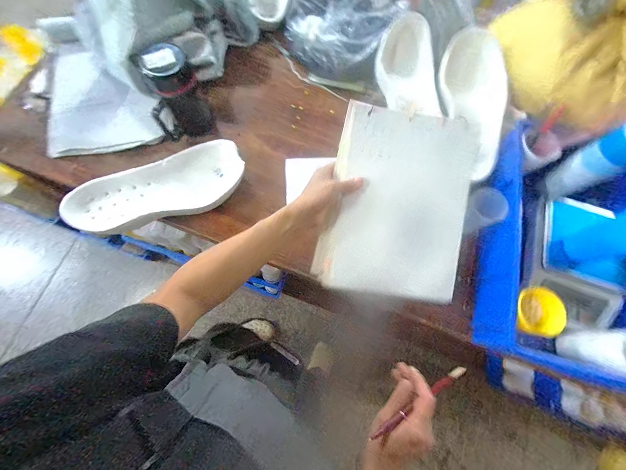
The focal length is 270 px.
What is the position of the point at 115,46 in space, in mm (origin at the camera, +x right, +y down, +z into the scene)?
(-380, -362, 525)

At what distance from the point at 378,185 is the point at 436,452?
1.407 metres

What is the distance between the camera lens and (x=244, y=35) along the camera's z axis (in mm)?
610

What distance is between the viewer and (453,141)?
1.463 ft

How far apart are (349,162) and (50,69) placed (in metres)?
0.636

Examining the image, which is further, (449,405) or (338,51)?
(449,405)

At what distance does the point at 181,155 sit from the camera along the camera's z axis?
0.498 metres

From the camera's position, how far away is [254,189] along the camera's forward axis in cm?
52.9

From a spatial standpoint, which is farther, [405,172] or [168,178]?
[168,178]

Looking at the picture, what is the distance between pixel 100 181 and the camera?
466mm

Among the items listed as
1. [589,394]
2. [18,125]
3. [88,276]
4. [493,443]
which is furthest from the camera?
[88,276]

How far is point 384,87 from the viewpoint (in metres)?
0.557

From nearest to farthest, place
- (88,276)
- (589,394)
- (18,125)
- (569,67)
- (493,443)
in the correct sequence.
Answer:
(569,67), (18,125), (589,394), (493,443), (88,276)

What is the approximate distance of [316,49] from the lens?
58.3 cm

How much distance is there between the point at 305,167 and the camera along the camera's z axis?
1.844ft

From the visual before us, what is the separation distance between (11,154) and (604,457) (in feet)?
7.164

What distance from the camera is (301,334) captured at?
1.315 metres

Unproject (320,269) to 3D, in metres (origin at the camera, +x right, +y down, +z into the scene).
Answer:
(0.013, 0.058, 0.450)

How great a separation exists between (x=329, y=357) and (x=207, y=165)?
1065mm

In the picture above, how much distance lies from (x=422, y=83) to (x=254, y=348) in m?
0.631

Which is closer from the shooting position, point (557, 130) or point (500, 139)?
point (557, 130)

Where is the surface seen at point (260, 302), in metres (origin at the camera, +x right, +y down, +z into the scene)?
(-0.254, 0.326, 1.328)

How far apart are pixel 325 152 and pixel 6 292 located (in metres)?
1.674
